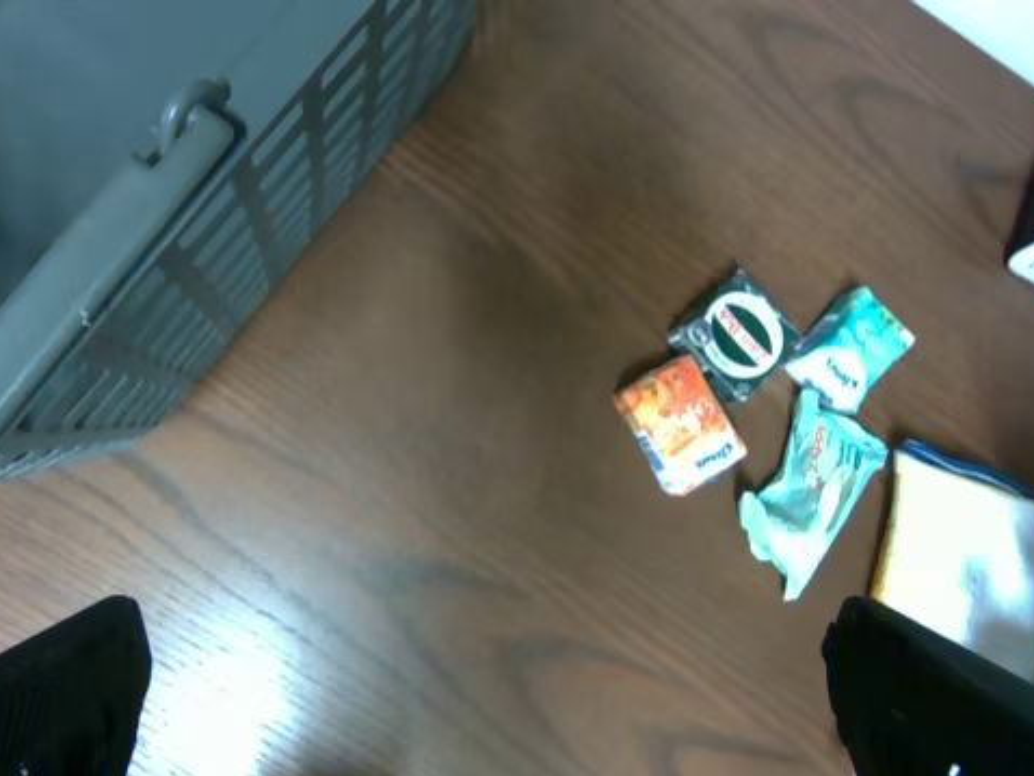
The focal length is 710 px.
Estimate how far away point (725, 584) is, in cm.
45.4
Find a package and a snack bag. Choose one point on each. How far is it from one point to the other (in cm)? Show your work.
Package: pixel (671, 409), depth ≈ 43.1 cm
Snack bag: pixel (857, 342), depth ≈ 45.2 cm
Offset across the image ≈ 13.4 cm
Depth offset = 45.2 - 43.1 = 2.1 cm
Total distance = √(offset across the image² + depth offset²) = √(13.4² + 2.1²) = 13.6 cm
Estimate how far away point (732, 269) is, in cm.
48.2
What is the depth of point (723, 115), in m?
0.496
